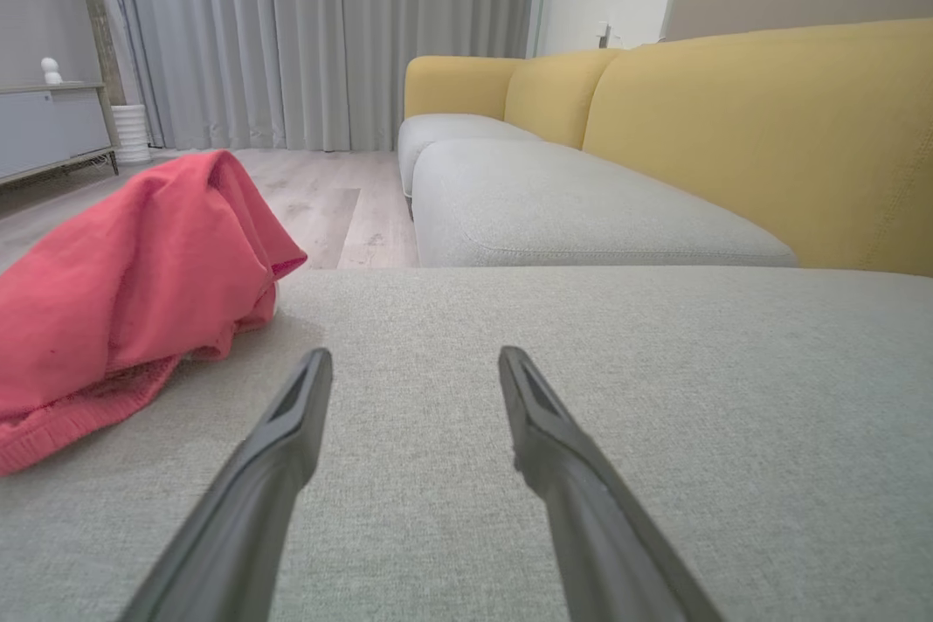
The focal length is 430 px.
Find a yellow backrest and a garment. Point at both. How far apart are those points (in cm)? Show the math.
Yellow backrest: pixel (803, 122), depth ≈ 69.6 cm
Garment: pixel (139, 286), depth ≈ 21.4 cm
Gap across the image ≈ 86.8 cm
Depth gap = 69.6 − 21.4 = 48.2 cm
Straight-line distance = √(gap across the image² + depth gap²) = √(86.8² + 48.2²) = 99.3 cm
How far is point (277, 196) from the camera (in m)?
2.089
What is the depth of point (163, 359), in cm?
24.2
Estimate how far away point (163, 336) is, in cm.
22.0
